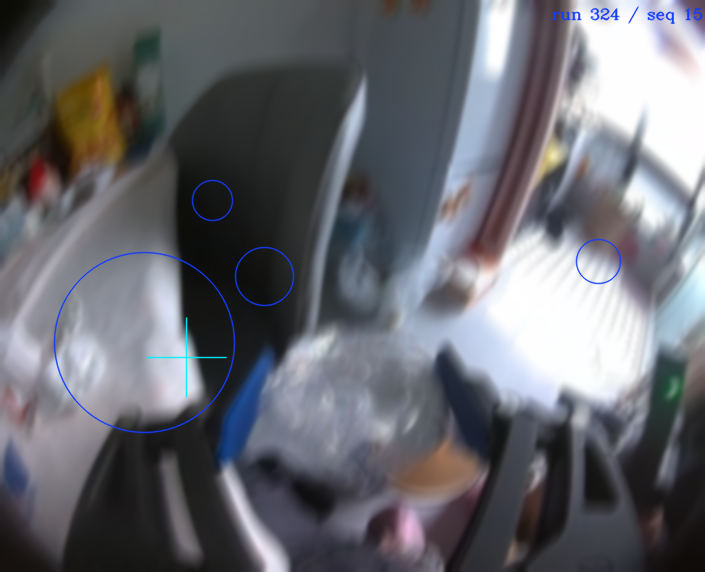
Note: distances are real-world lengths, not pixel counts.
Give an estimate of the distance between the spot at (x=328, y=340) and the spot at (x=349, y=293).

Just about 0.856 metres.

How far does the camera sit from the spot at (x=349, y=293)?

I'd estimate 0.969 metres.

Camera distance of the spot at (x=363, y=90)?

Roughly 0.262 metres from the viewpoint.

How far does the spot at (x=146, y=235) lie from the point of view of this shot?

About 0.250 metres.

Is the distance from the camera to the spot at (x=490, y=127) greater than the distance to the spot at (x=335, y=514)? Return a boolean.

true

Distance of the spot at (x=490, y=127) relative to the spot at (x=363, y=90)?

They're about 0.716 metres apart.

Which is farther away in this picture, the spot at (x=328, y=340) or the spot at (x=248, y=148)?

That's the spot at (x=248, y=148).

